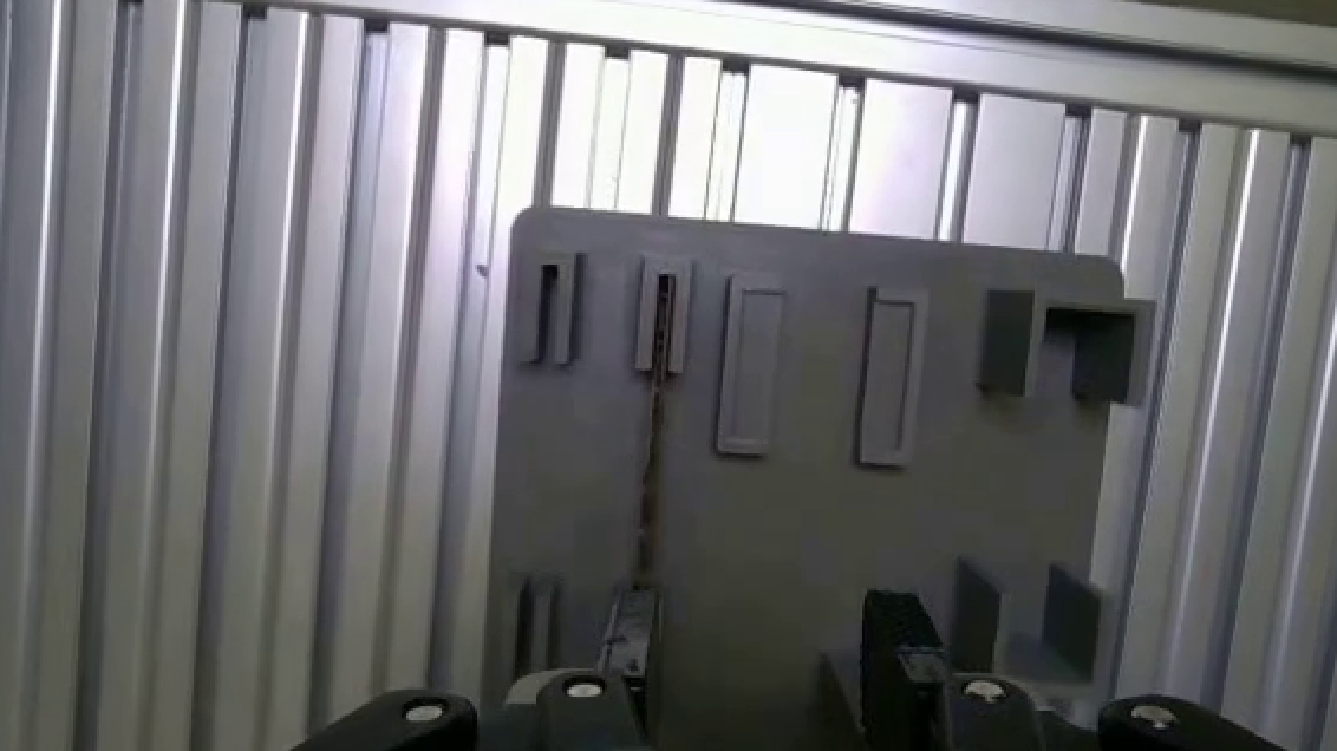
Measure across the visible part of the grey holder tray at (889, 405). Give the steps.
True size ≈ 20.4 cm
Edge pixels: (494, 513), (1087, 566)
Apparent size = sqrt((1087 - 494)^2 + (566 - 513)^2) = 595 px
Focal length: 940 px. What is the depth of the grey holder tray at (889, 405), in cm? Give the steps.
Distance from the camera = focal length * true size / apparent size = 940 * 20.4 / 595 = 32.2 cm
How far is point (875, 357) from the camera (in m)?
0.30
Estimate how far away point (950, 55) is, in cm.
31.2
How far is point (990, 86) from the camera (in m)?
0.31
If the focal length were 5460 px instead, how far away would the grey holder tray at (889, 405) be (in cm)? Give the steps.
Distance from the camera = focal length * true size / apparent size = 5460 * 20.4 / 595 = 187.2 cm
